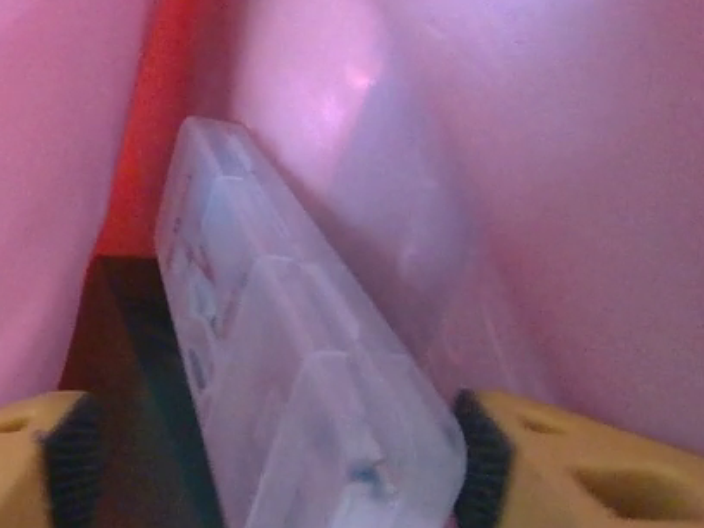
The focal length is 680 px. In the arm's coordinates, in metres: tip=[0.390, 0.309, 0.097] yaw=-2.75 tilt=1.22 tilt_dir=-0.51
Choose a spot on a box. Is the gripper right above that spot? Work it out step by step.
Box: pixel (302, 390)
Where the gripper would land: (291, 437)
Offset right in the image ≈ 0.003 m
Offset up in the image ≈ 0.006 m
Image right, in the arm's axes = (cos(yaw), sin(yaw)) = (cos(-2.75), sin(-2.75)) = (-0.924, -0.382)
Image up, in the arm's axes = (-sin(yaw), cos(yaw)) = (0.382, -0.924)
Move = offset right × image right + offset up × image up = 0.003 × (-0.924, -0.382) + 0.006 × (0.382, -0.924) = (0.000, -0.007) m
New position = tip + move = (0.390, 0.309) + (0.000, -0.007) = (0.390, 0.302) m
Length of the move = √(0.000² + (-0.007)²) = 0.007 m
Lined up (within 0.02 m)? 0.007 < 0.02, so yes
